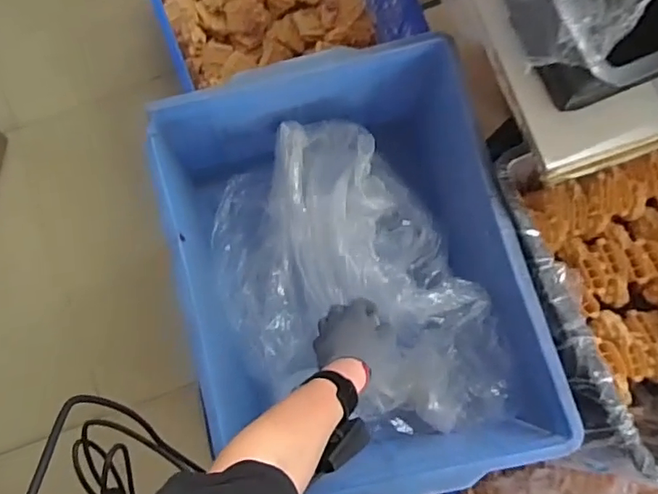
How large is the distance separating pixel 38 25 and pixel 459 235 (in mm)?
1220

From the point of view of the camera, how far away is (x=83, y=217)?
55.10 inches

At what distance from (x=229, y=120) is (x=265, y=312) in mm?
274

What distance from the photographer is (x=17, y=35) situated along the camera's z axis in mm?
1269

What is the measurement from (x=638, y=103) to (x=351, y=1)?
0.670 m

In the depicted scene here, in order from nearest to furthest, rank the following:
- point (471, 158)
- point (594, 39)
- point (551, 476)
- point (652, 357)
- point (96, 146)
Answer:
1. point (594, 39)
2. point (471, 158)
3. point (652, 357)
4. point (551, 476)
5. point (96, 146)

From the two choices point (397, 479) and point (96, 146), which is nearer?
point (397, 479)

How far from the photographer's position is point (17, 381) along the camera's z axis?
50.91 inches

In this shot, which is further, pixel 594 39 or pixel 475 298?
pixel 475 298

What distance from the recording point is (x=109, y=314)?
4.888ft

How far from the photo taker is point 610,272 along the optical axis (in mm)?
817

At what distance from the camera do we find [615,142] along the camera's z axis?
609 mm

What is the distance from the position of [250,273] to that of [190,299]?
207 millimetres

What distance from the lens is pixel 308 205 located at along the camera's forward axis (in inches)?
28.26

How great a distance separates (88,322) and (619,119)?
1.341m

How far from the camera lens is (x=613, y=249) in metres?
0.833

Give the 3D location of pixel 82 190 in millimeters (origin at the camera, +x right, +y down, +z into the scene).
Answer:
(-680, -155, 1384)

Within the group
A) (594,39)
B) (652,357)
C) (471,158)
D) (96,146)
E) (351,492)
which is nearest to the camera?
(594,39)

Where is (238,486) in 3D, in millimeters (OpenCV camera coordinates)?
(-52, 135, 288)

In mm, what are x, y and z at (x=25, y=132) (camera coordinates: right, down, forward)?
(-735, -278, 1208)

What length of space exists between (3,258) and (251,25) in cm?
80.6

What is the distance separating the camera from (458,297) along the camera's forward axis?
0.683 meters
